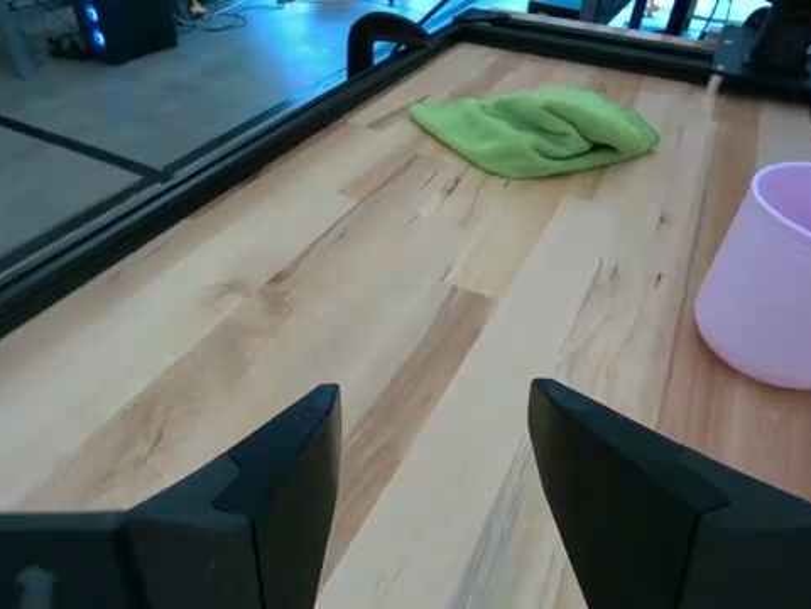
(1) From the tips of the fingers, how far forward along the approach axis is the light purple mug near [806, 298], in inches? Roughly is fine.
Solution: About 5 in
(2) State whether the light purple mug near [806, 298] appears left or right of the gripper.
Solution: Right
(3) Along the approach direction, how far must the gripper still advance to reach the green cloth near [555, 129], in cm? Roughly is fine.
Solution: About 36 cm
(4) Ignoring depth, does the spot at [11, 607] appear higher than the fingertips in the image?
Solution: No
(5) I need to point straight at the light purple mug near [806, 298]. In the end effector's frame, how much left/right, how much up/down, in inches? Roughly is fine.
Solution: 7 in to the right; 1 in down
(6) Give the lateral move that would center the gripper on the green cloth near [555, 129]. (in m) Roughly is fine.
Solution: 0.12 m to the right
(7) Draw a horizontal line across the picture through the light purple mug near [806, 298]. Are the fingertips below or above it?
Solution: Below
